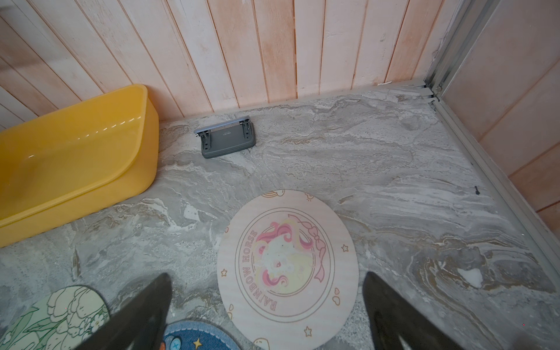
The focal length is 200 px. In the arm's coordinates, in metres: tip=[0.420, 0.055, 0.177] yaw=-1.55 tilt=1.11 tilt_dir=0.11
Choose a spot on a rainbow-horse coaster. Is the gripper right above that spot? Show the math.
Rainbow-horse coaster: at (288, 266)
Spot straight below the gripper: (297, 311)
Gap right in the image ≈ -0.008 m
Gap up in the image ≈ 0.044 m
Image right, in the arm's axes = (cos(yaw), sin(yaw)) = (cos(-1.55), sin(-1.55)) = (0.021, -1.000)
Image up, in the arm's axes = (-sin(yaw), cos(yaw)) = (1.000, 0.021)
Move = gap right × image right + gap up × image up = -0.008 × (0.021, -1.000) + 0.044 × (1.000, 0.021) = (0.044, 0.009) m
Target = tip + move = (0.420, 0.055) + (0.044, 0.009) = (0.464, 0.064) m
Distance to move = √(0.044² + 0.009²) = 0.045 m
Lined up (within 0.02 m)? 0.045 ≥ 0.02, so no
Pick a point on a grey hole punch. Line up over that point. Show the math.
Grey hole punch: at (227, 142)
Spot straight below the gripper: (297, 311)
Gap right in the image ≈ -0.110 m
Gap up in the image ≈ 0.246 m
Image right, in the arm's axes = (cos(yaw), sin(yaw)) = (cos(-1.55), sin(-1.55)) = (0.021, -1.000)
Image up, in the arm's axes = (-sin(yaw), cos(yaw)) = (1.000, 0.021)
Move = gap right × image right + gap up × image up = -0.110 × (0.021, -1.000) + 0.246 × (1.000, 0.021) = (0.244, 0.115) m
Target = tip + move = (0.420, 0.055) + (0.244, 0.115) = (0.664, 0.170) m
Distance to move = √(0.244² + 0.115²) = 0.270 m
Lined up before moving (within 0.02 m)? 0.270 ≥ 0.02, so no
